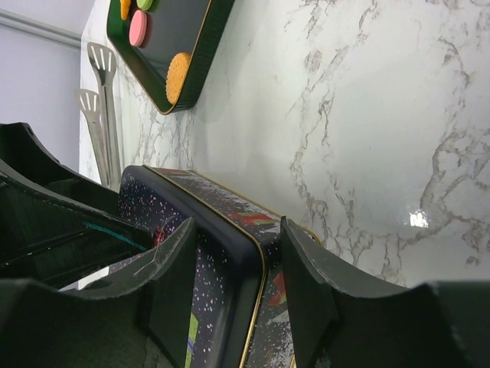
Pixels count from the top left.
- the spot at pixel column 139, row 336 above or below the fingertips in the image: below
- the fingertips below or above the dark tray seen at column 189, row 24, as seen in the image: below
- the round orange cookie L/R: left
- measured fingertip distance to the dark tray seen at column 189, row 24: 9in
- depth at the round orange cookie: 11in
